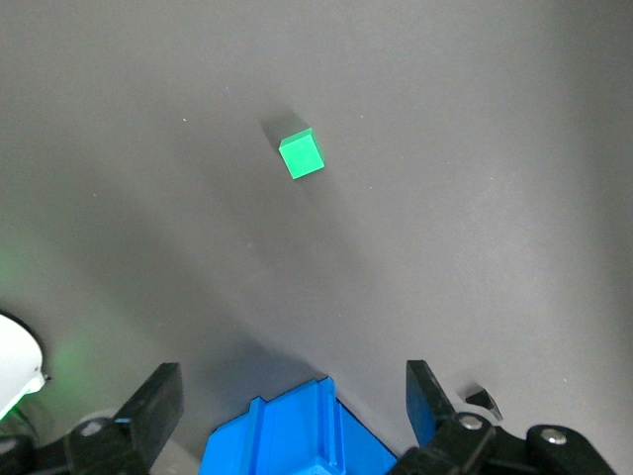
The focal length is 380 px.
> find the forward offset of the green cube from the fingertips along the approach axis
0.229 meters
